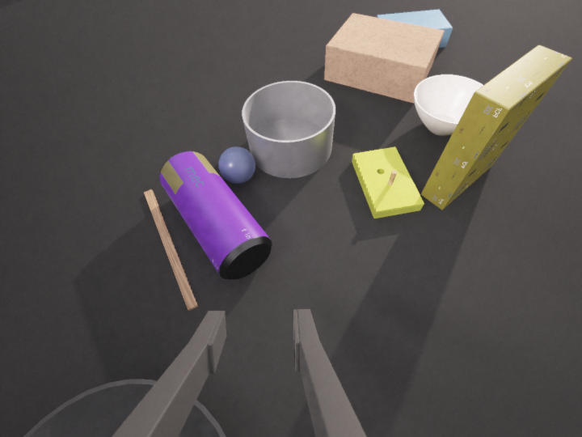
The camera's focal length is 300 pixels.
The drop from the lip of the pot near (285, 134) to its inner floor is 2 in.
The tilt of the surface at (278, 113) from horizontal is 90 degrees.
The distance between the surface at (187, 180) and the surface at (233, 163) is 2 in.
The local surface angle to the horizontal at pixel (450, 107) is 50 degrees.
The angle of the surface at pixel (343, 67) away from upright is 0 degrees.
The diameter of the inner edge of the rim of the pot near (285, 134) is 4 in.
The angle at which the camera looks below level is 58 degrees.
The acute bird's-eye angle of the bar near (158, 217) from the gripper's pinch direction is 62 degrees.
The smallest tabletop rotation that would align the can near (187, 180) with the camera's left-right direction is 54 degrees.
